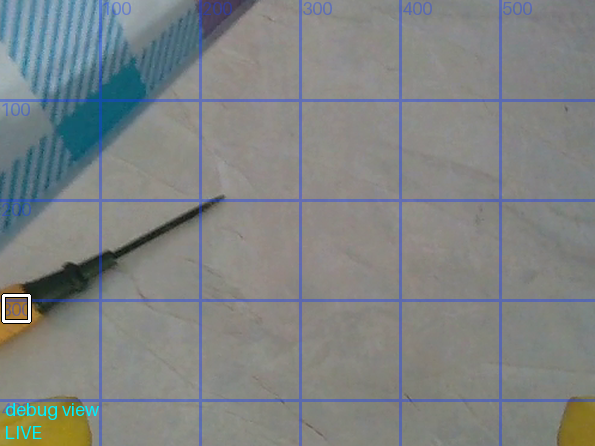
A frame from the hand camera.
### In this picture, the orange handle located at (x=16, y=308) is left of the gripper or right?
left

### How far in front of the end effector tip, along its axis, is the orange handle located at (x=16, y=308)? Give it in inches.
4.3

